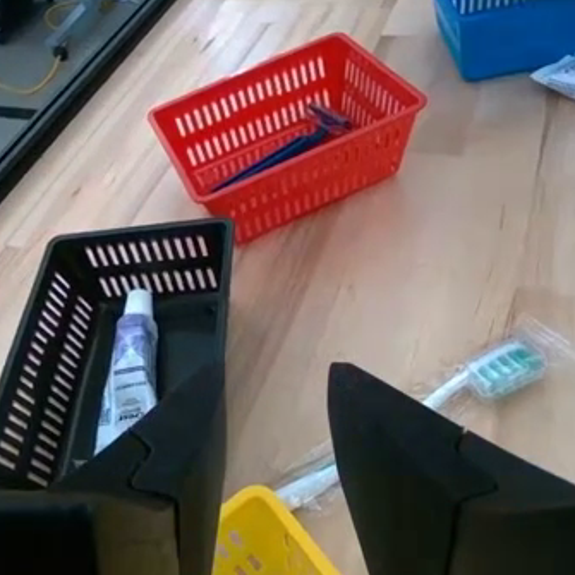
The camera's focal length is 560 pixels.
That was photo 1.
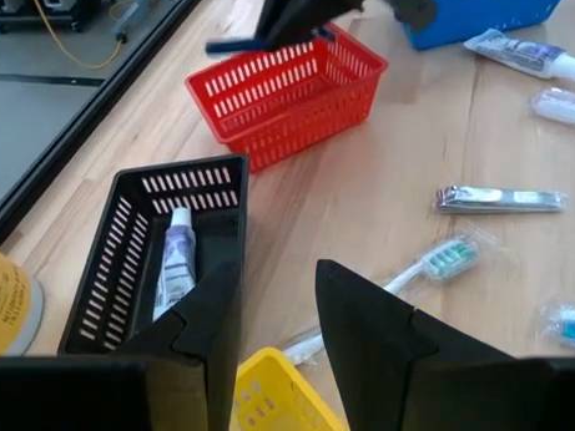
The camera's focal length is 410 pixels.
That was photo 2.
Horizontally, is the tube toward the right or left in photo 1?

Left

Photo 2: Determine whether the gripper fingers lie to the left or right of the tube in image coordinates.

Left

